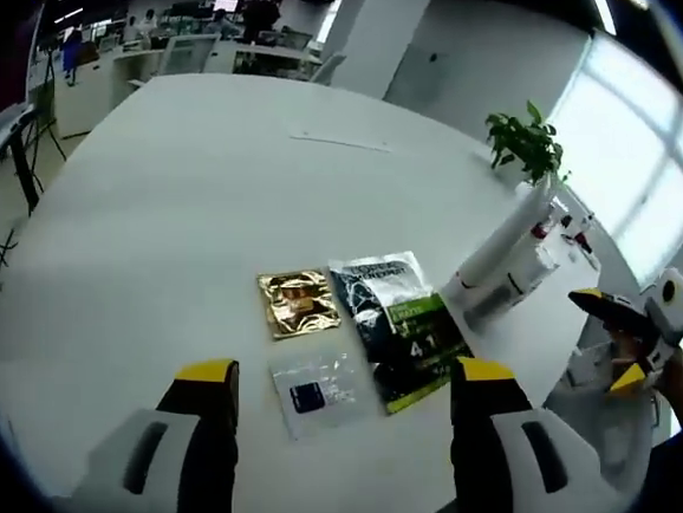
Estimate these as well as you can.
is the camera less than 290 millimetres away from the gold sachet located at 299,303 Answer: Yes.
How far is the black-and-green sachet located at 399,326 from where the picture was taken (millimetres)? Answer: 228 millimetres.
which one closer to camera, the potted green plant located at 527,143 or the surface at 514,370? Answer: The surface at 514,370.
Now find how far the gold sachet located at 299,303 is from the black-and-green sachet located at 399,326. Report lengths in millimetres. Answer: 97 millimetres.
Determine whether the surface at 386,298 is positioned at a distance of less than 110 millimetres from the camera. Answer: No.
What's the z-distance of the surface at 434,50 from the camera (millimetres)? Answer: 2264 millimetres.
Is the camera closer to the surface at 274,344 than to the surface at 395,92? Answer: Yes.
